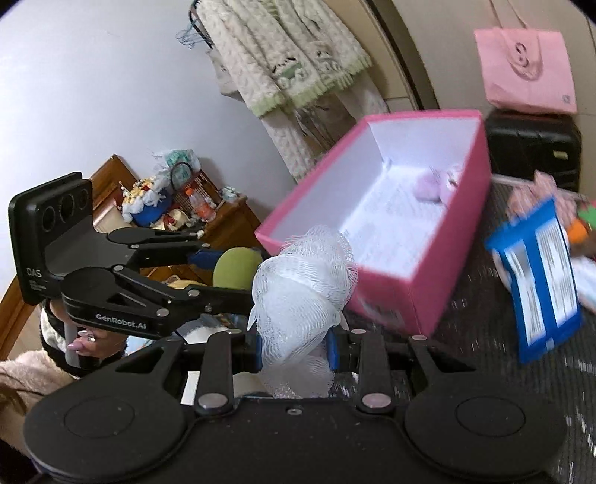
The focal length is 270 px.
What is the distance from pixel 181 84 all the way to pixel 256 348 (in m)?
1.58

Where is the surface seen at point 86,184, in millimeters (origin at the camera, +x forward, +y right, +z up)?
(184, -178, 64)

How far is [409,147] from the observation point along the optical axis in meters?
0.41

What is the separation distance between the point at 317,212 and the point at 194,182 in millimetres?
1108

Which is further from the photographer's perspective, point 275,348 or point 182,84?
point 182,84

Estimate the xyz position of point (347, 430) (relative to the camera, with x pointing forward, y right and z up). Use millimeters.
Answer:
(46, 10, -33)

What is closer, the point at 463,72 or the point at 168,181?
the point at 463,72

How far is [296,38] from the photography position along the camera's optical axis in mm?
820

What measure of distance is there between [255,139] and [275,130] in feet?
2.00

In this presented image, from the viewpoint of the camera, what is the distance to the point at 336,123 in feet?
4.54

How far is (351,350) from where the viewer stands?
0.309 ft

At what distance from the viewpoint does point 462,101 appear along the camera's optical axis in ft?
2.56

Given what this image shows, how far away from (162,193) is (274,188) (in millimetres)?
734

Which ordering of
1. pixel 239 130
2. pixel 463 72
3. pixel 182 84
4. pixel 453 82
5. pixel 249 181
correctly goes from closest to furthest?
pixel 463 72
pixel 453 82
pixel 182 84
pixel 239 130
pixel 249 181

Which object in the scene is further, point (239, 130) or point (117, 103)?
point (239, 130)

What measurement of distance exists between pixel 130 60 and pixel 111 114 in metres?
0.32

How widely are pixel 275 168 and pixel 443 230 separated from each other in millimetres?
1581

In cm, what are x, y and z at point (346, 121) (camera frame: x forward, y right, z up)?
(131.8, 27.8, 71.8)

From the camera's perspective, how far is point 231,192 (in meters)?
1.29

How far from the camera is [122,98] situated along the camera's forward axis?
1054 millimetres

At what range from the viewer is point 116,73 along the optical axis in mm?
973

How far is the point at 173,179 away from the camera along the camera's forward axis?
124.8 cm

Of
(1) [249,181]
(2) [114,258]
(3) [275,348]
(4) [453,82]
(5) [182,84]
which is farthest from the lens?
(1) [249,181]
